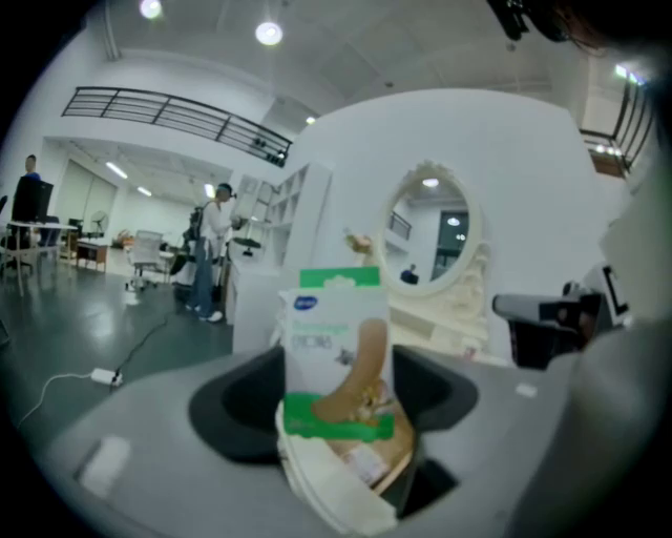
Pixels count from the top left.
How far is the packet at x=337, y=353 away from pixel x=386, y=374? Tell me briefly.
Pixel x=386, y=374 lies at a distance from the packet at x=337, y=353 of about 30 mm.
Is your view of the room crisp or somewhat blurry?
Somewhat blurry
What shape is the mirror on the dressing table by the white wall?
Oval
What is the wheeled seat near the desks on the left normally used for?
It is normally used for sitting at a desk.
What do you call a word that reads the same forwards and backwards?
It is called a palindrome.
